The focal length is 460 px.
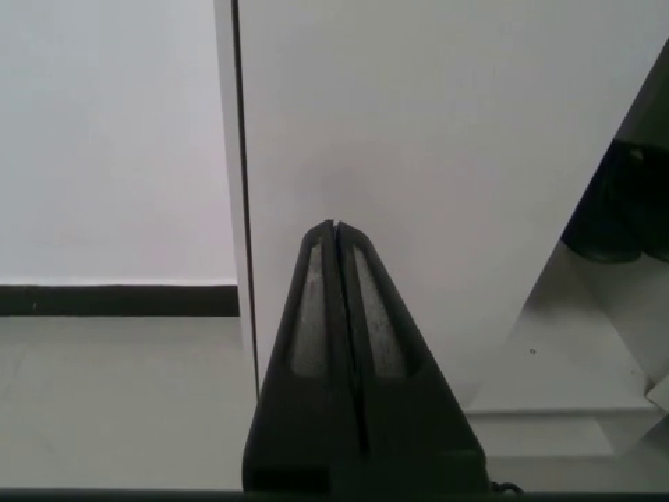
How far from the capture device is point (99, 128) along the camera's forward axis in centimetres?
53.6

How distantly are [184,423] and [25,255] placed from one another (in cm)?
34.7

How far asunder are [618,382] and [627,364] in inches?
1.41

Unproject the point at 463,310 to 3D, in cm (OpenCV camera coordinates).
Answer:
(11.0, 5.1, 40.3)

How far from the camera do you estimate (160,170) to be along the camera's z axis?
581mm

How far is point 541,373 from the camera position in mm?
583

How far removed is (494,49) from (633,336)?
507mm

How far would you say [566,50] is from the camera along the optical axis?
263 millimetres

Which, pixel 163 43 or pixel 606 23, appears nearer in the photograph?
pixel 606 23

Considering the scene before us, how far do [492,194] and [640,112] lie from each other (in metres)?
0.410

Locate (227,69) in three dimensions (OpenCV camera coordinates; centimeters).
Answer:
(-5.7, -9.7, 23.8)

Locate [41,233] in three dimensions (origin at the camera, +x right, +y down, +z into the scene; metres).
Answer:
(-0.425, -0.026, 0.625)

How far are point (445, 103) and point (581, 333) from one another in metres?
0.485

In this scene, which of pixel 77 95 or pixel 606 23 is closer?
pixel 606 23

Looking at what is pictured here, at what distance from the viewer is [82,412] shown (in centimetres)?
62.1

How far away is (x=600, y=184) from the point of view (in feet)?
1.603

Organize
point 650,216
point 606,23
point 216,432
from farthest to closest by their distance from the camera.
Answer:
point 216,432, point 650,216, point 606,23

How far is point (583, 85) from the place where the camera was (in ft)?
0.910

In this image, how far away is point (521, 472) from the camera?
24.94 inches

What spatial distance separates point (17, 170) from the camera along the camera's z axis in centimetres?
56.1

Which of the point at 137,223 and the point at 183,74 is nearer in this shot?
the point at 183,74

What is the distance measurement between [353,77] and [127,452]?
1.887 ft

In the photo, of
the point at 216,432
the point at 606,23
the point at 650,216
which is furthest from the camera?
the point at 216,432
